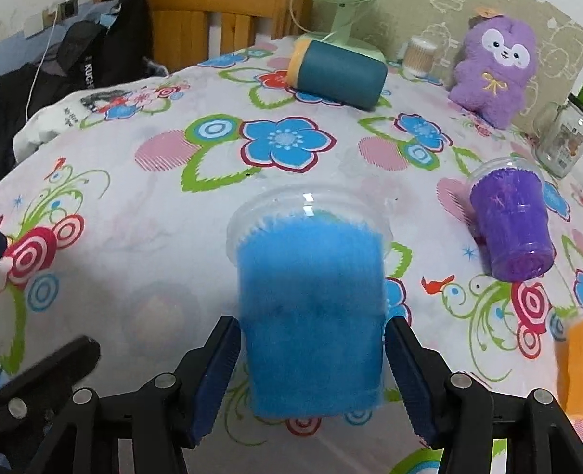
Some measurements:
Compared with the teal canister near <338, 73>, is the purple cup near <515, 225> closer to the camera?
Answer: Yes.
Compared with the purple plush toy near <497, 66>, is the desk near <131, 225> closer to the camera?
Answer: Yes.
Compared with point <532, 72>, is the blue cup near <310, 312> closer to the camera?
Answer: Yes.
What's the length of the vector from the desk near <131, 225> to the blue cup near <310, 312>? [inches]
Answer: 5.9 in.
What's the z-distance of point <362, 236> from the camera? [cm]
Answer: 10.1 cm.
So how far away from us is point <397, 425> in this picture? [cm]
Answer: 12.3 cm.
